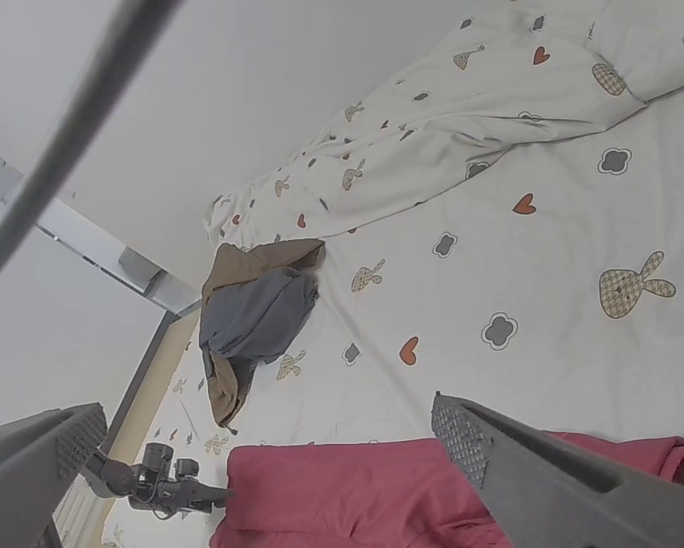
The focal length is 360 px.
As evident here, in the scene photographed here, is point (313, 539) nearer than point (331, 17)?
Yes

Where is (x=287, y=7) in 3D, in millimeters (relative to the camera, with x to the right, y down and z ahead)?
(-134, -786, 906)

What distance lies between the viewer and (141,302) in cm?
321.1

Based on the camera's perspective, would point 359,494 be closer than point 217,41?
Yes

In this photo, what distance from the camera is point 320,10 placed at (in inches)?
35.75

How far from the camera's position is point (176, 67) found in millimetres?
1099

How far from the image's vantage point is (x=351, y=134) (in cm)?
104.9

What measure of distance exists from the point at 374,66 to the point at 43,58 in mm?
1412

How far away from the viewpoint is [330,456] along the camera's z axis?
1.631 ft

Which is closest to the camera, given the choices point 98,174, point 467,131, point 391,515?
point 391,515

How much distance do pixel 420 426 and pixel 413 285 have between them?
235 mm

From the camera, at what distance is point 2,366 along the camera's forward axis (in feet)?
6.937

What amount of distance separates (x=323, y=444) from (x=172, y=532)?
480 mm

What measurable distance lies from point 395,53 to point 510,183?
671 millimetres

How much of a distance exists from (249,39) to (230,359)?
3.168 feet

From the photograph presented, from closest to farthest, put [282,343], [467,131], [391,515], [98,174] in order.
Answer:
1. [391,515]
2. [467,131]
3. [282,343]
4. [98,174]

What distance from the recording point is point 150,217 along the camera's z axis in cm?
187.9

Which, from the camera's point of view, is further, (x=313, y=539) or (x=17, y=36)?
(x=17, y=36)

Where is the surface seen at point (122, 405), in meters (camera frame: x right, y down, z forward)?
(-1.861, 1.205, 2.761)

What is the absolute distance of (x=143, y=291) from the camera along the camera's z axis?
11.061ft

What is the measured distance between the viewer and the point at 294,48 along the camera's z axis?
1011 millimetres

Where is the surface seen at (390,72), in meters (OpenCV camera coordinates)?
(0.168, -0.612, 1.033)

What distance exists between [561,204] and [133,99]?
1.510 metres
